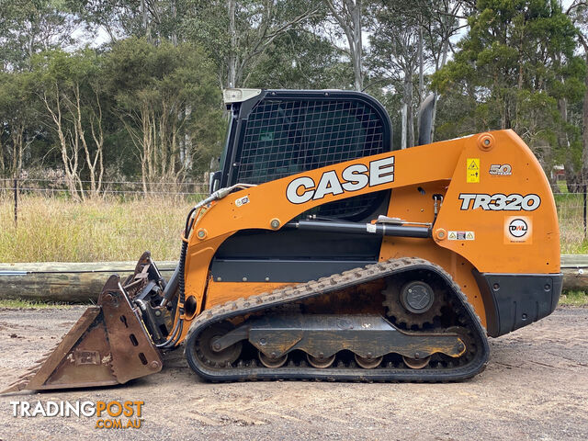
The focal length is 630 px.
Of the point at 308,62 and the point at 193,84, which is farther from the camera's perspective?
the point at 308,62

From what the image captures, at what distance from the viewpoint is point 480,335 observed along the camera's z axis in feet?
14.9

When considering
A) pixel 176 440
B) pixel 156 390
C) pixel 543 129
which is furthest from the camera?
pixel 543 129

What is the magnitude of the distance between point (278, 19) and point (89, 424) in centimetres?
2930

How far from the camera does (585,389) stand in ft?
15.0

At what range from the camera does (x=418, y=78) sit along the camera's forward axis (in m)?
37.1

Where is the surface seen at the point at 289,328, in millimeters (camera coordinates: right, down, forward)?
(-30, 775, 4551)

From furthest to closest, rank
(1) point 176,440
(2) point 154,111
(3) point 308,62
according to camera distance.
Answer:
(3) point 308,62 > (2) point 154,111 > (1) point 176,440

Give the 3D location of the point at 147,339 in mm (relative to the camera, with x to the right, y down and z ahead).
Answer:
(-1049, 852, 4539)

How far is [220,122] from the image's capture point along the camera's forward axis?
2842cm

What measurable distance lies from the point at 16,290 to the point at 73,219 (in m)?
2.19

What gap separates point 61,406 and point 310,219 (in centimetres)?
217

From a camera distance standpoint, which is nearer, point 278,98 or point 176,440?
point 176,440

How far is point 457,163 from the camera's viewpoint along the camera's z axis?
470 cm

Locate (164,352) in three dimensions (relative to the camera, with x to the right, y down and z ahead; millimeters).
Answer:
(-1029, 1051, 5055)

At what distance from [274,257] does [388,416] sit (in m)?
1.56

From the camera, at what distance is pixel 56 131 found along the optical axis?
93.8 feet

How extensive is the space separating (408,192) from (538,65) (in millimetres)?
19287

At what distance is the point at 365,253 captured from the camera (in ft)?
16.2

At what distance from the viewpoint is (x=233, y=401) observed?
416 cm

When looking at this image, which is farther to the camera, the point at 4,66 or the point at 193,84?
the point at 4,66

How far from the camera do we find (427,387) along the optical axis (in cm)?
452

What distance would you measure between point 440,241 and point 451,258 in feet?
0.74
